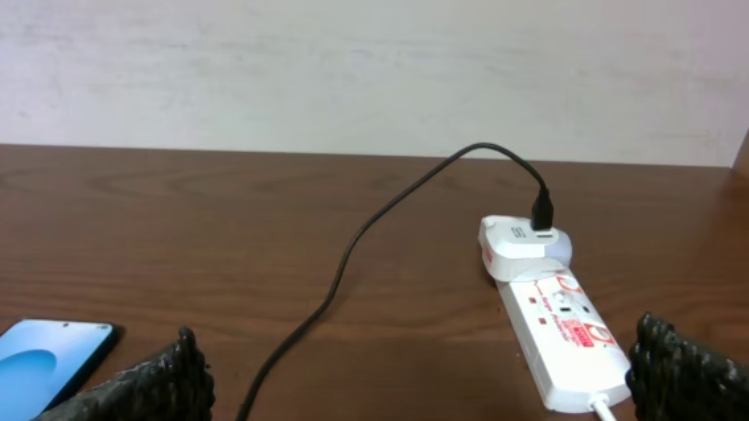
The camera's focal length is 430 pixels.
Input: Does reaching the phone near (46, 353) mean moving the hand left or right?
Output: left
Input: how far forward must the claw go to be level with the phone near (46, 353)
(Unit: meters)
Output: ~0.147 meters
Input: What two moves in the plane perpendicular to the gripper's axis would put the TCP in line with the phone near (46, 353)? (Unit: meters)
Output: left: 0.243 meters and down: 0.130 meters
